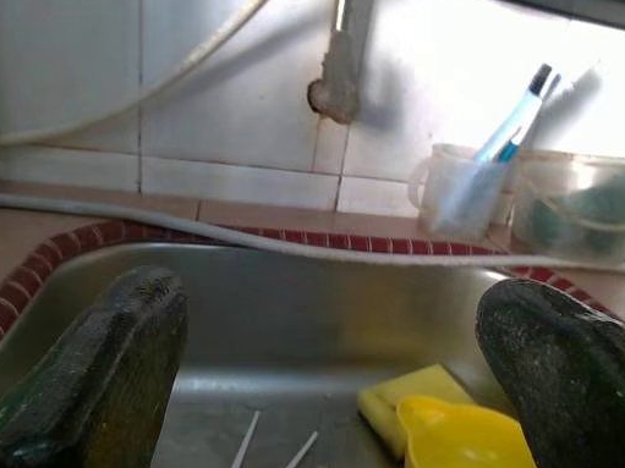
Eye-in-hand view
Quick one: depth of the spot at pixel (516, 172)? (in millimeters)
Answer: 444mm
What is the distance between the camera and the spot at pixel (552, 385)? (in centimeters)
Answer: 7.8cm
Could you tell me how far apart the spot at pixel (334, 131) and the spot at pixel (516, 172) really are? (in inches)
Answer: 6.7in
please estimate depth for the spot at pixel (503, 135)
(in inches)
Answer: 16.9in
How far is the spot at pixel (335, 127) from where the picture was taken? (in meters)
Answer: 0.471m
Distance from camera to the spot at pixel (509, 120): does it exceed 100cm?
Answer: No
